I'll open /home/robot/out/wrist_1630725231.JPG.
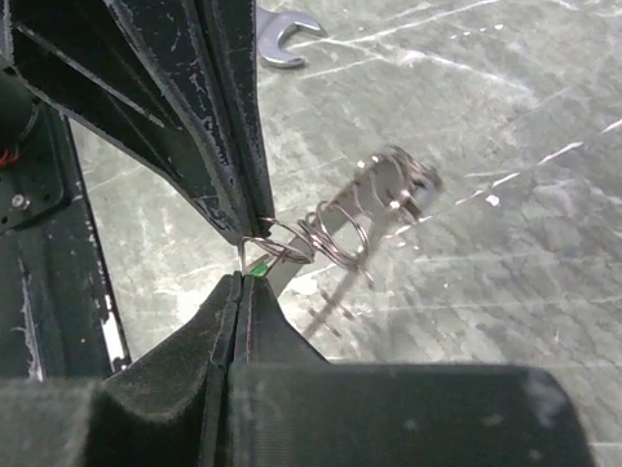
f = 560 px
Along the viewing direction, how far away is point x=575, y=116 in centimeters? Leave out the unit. 35.5
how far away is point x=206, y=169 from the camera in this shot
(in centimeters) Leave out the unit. 14.5
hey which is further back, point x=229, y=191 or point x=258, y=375 point x=229, y=191
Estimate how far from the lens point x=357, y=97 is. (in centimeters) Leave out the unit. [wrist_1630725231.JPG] 39.7
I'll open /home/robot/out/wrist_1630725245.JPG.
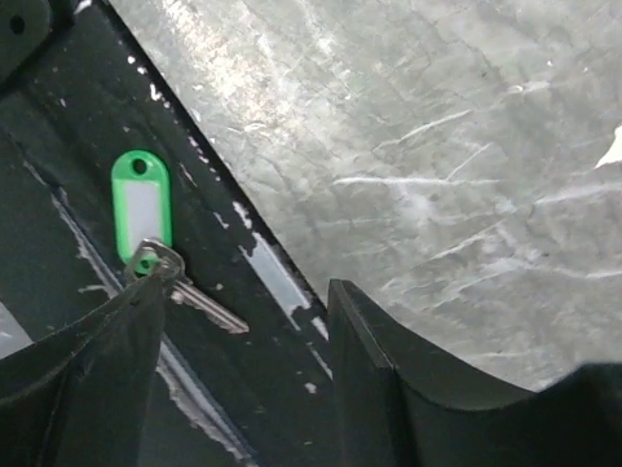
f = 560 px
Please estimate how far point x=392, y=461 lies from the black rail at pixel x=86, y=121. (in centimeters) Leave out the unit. 17.6
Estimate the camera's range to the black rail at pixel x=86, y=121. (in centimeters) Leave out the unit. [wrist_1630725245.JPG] 20.4
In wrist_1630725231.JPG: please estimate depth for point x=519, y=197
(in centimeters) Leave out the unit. 34.7
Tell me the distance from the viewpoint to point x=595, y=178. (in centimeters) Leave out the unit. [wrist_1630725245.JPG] 18.1
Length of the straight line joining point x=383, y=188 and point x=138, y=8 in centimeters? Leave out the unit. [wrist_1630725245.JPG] 10.6
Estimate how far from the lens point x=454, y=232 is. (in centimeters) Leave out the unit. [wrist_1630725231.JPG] 34.8
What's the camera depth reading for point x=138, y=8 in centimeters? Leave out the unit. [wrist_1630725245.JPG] 18.9
